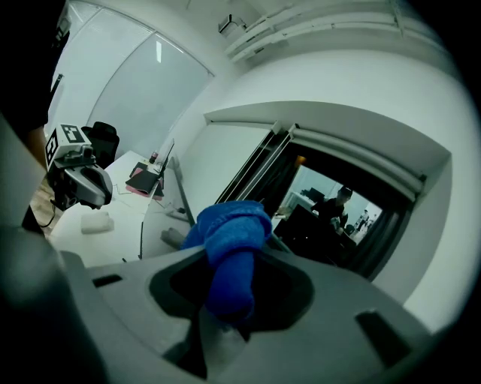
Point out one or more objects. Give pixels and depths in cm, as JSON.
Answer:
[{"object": "cloth", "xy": [230, 240], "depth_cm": 8.1}]

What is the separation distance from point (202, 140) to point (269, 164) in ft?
3.612

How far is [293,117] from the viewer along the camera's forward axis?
1.729 feet

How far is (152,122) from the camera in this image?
1.200 m

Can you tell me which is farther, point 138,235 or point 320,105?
point 138,235

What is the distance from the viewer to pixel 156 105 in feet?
3.674

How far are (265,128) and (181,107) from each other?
1.336m

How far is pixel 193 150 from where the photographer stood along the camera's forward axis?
1.434 metres

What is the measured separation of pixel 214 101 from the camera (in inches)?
57.06

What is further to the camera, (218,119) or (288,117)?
(218,119)

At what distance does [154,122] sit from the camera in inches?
47.86

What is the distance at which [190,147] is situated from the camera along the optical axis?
1.599 m

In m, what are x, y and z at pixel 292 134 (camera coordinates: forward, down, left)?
(0.581, -0.325, -0.328)

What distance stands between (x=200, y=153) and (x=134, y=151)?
1.043 m

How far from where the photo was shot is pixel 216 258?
8.2cm

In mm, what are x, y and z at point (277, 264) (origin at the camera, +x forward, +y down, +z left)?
(71, 55, -30)

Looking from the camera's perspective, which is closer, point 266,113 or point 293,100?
point 293,100

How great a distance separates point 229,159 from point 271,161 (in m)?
0.329
